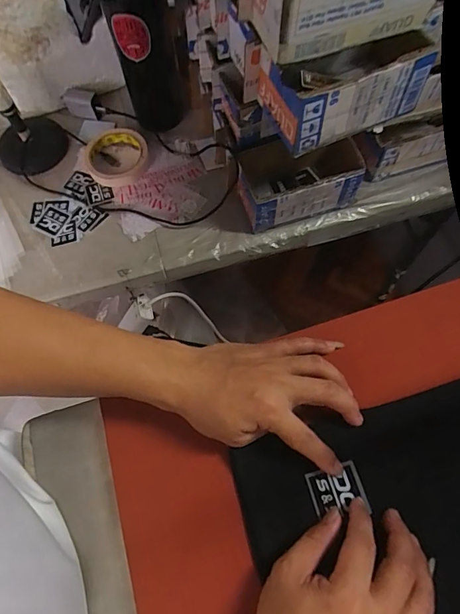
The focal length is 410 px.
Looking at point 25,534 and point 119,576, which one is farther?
point 119,576

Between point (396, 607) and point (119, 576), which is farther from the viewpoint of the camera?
point (119, 576)

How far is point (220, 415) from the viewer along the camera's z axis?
0.32m

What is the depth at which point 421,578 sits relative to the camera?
0.29 meters

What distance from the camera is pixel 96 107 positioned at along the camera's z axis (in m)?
0.67

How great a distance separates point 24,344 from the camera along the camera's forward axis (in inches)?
11.86

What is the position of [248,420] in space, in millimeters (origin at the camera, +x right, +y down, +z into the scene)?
(15, 88, 319)

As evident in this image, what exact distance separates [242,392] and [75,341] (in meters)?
0.14

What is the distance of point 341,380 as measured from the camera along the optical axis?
0.36 meters

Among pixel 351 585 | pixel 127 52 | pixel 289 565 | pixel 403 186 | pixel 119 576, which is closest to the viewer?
pixel 351 585

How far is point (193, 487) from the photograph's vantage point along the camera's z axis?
1.147 feet

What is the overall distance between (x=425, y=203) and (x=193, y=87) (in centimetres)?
40.0

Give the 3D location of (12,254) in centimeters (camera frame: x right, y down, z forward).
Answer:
(-32.0, -7.8, 60.6)

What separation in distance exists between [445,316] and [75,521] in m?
0.40

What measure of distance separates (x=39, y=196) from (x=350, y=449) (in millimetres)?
574

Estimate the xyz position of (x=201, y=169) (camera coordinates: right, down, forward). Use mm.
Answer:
(-44, -216, 646)

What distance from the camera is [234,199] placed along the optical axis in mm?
610

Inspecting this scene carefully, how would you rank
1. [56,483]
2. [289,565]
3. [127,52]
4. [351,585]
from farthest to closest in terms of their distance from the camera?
1. [127,52]
2. [56,483]
3. [289,565]
4. [351,585]

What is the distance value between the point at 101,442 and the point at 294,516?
0.18m

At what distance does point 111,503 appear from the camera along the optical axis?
364 millimetres

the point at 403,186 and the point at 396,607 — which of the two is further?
the point at 403,186

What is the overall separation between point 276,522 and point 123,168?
20.84 inches

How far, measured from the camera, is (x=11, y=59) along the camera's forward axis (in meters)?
0.61
